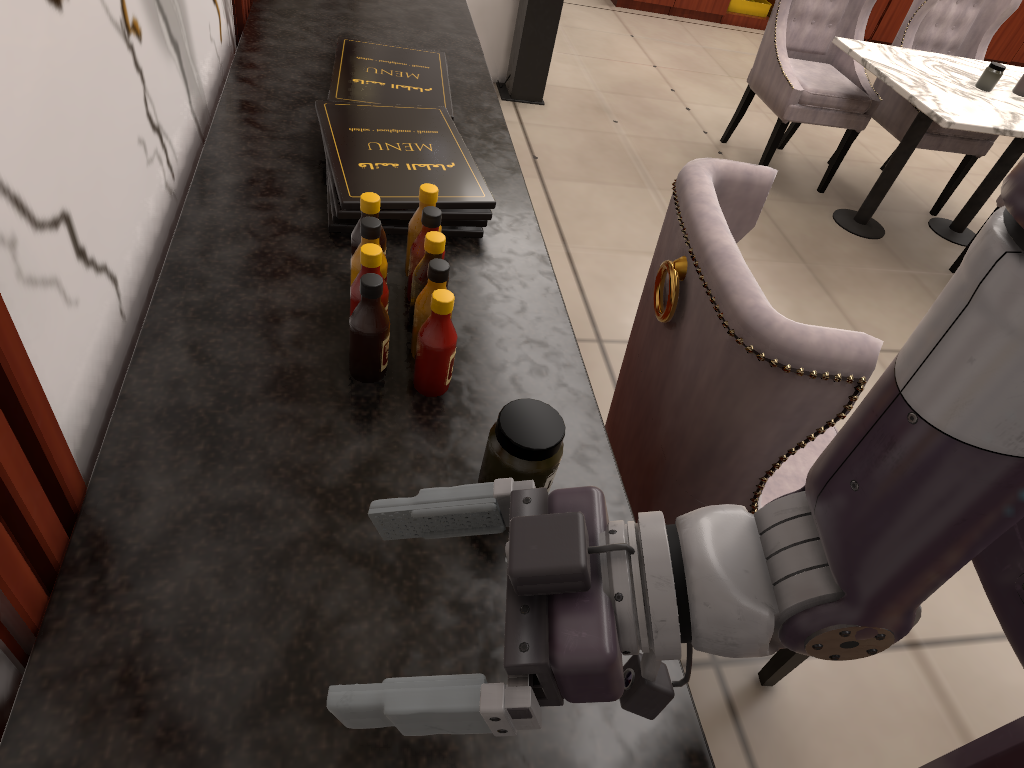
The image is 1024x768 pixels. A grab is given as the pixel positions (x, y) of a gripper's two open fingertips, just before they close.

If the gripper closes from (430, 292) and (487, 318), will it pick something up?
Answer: No

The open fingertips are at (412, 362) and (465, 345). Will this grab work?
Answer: No

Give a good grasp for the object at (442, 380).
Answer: [[418, 319], [460, 325]]

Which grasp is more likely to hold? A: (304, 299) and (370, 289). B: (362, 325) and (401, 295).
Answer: B

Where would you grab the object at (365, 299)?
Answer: [[343, 292], [391, 320]]

